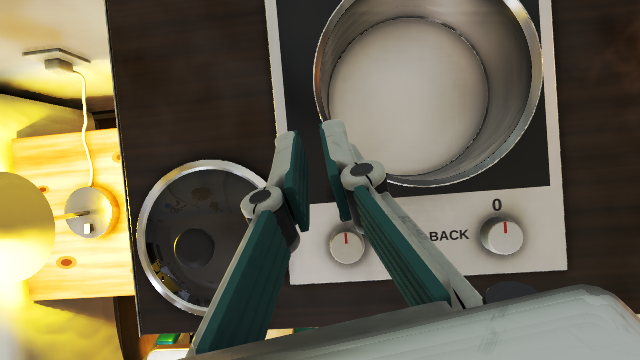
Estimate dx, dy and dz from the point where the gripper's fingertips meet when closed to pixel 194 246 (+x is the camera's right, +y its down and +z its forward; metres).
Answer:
(-0.121, 0.076, 0.158)

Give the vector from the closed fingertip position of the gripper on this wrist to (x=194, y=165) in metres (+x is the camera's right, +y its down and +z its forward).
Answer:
(-0.138, -0.006, 0.202)

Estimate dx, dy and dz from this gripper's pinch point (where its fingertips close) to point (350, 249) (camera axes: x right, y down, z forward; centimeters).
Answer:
(3.4, 8.3, 18.0)

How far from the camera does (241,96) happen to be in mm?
379

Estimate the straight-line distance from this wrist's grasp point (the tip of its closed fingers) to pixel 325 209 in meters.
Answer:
0.203

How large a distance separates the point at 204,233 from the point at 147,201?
10.0cm

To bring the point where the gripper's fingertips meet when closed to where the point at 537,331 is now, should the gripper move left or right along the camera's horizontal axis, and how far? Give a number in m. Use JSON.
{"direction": "right", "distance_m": 0.031}

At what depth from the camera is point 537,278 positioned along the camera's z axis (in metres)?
0.358

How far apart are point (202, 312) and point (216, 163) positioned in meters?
0.170

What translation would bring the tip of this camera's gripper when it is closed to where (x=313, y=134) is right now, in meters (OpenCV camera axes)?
(-0.005, -0.040, 0.196)

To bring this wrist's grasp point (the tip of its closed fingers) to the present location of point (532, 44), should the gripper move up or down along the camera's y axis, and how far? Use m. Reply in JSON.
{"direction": "up", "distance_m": 0.095}

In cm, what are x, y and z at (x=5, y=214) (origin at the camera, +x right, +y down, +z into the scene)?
(-48.7, 5.3, 51.9)

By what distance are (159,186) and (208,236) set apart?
9.8 centimetres

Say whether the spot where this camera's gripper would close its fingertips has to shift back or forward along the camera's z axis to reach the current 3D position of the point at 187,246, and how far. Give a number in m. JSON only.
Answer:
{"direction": "forward", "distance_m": 0.159}

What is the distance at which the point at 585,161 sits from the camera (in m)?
0.349

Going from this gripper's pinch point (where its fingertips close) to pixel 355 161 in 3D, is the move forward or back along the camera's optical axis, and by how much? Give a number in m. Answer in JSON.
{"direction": "back", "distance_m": 0.035}

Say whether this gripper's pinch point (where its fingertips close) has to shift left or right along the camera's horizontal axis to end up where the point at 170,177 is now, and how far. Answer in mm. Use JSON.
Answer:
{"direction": "left", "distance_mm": 166}

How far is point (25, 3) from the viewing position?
0.507 m

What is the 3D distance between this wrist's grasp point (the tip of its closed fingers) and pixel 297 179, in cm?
3.2

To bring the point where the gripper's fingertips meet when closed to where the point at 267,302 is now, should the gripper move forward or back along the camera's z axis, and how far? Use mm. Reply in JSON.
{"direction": "back", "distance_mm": 63}
